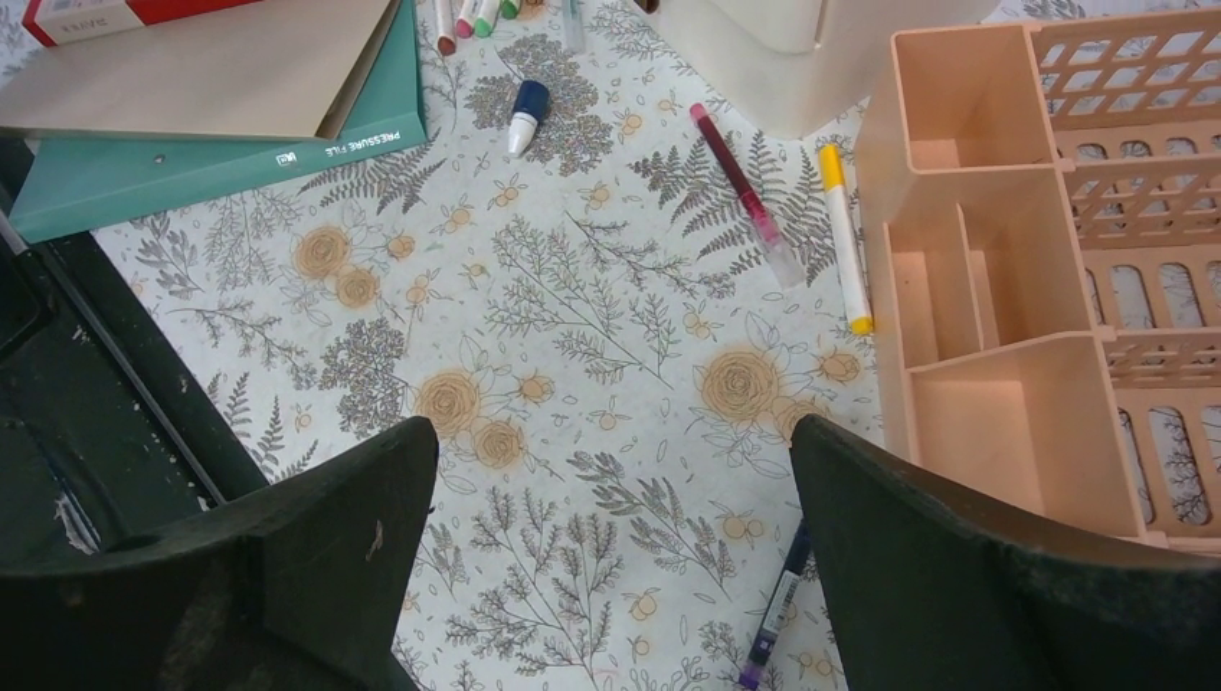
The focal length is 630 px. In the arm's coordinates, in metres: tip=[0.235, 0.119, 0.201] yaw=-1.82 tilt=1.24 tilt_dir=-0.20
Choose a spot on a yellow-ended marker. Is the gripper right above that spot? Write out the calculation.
Yellow-ended marker: pixel (858, 313)
Going straight down, the gripper lands at: (670, 514)
Error right in the image ≈ 0.109 m
Error up in the image ≈ 0.106 m
Image right, in the arm's axes = (cos(yaw), sin(yaw)) = (cos(-1.82), sin(-1.82)) = (-0.247, -0.969)
Image up, in the arm's axes = (-sin(yaw), cos(yaw)) = (0.969, -0.247)
Move = error right · image right + error up · image up = 0.109 · (-0.247, -0.969) + 0.106 · (0.969, -0.247) = (0.076, -0.132) m
Target = tip + move = (0.235, 0.119) + (0.076, -0.132) = (0.311, -0.013) m
Length of the move = √(0.076² + (-0.132)²) = 0.152 m
Lined up (within 0.02 m)? 0.152 ≥ 0.02, so no
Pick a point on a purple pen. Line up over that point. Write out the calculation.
Purple pen: pixel (795, 576)
Going straight down, the gripper lands at: (670, 514)
Error right in the image ≈ 0.062 m
Error up in the image ≈ -0.032 m
Image right, in the arm's axes = (cos(yaw), sin(yaw)) = (cos(-1.82), sin(-1.82)) = (-0.247, -0.969)
Image up, in the arm's axes = (-sin(yaw), cos(yaw)) = (0.969, -0.247)
Move = error right · image right + error up · image up = 0.062 · (-0.247, -0.969) + (-0.032) · (0.969, -0.247) = (-0.046, -0.052) m
Target = tip + move = (0.235, 0.119) + (-0.046, -0.052) = (0.189, 0.067) m
Length of the move = √((-0.046)² + (-0.052)²) = 0.069 m
Lined up to begin with (within 0.02 m)? 0.069 ≥ 0.02, so no
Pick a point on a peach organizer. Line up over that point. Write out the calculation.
Peach organizer: pixel (1040, 143)
Going straight down, the gripper lands at: (670, 514)
Error right in the image ≈ 0.181 m
Error up in the image ≈ 0.155 m
Image right, in the arm's axes = (cos(yaw), sin(yaw)) = (cos(-1.82), sin(-1.82)) = (-0.247, -0.969)
Image up, in the arm's axes = (-sin(yaw), cos(yaw)) = (0.969, -0.247)
Move = error right · image right + error up · image up = 0.181 · (-0.247, -0.969) + 0.155 · (0.969, -0.247) = (0.105, -0.214) m
Target = tip + move = (0.235, 0.119) + (0.105, -0.214) = (0.340, -0.095) m
Length of the move = √(0.105² + (-0.214)²) = 0.238 m
Lined up to begin with (within 0.02 m)? 0.238 ≥ 0.02, so no
